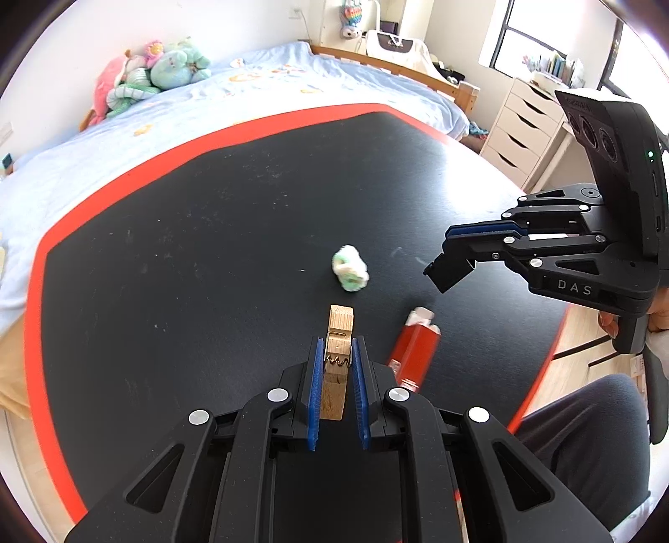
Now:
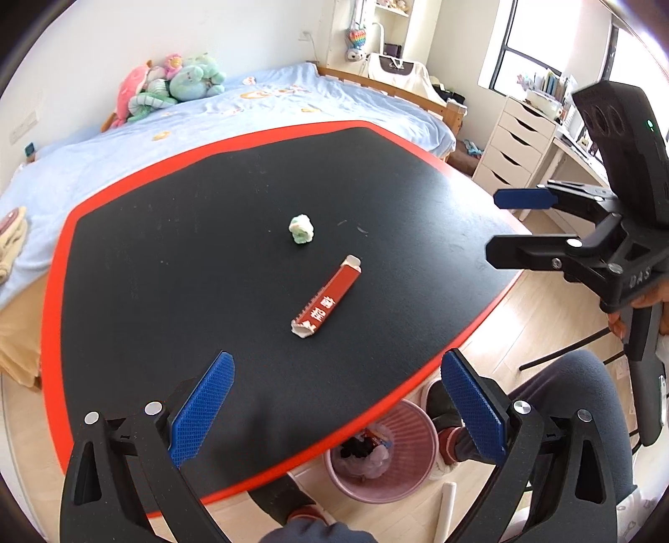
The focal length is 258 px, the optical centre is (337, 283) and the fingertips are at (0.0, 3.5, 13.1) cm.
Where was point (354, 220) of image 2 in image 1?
[409, 247]
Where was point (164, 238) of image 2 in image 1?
[156, 283]
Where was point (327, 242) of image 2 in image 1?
[384, 282]
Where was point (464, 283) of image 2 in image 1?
[534, 323]
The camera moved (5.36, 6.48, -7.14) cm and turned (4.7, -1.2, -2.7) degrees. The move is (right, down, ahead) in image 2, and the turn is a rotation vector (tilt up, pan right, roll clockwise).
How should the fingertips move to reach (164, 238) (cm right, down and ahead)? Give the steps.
In image 1: (156, 283)
Lens distortion: too large to triangulate
Depth by eye: about 25.5 cm
Right of the camera: about -20.7 cm
Down from the camera: about -5.3 cm
Offset = (right, down, depth) - fingertips = (-20.7, -5.3, 25.5) - (0.0, 3.5, 13.1) = (-20.7, -8.8, 12.4) cm
If I closed now, would that point be between the fingertips? no
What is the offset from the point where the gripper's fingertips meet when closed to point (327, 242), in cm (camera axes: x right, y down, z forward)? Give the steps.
In image 1: (384, 282)
Lens distortion: small
Without the rotation = (384, 282) rotated by (-4.7, 1.2, 2.7) degrees = (389, 306)
Disparity in y = 306 - 242 = 64 px
Pixels from centre = 306 - 283 = 23 px
Depth = (focal length * move down - pixels from centre * move ahead) / disparity = (258 * 6.48 - 23 * (-7.14)) / 64 = (1671.84 - (-164.22)) / 64 = 1836.06 / 64 = 28.7 cm
Right of the camera = (x - centre x) * depth / focal length = (327 - 337) * 28.7 / 258 = -1.1 cm
Down from the camera = (y - centre y) * depth / focal length = (242 - 283) * 28.7 / 258 = -4.6 cm
Offset = (right, down, depth) - fingertips = (-1.1, -4.6, 28.7) - (0.0, 3.5, 13.1) = (-1.1, -8.1, 15.6) cm
If I closed now, would that point be between the fingertips? no
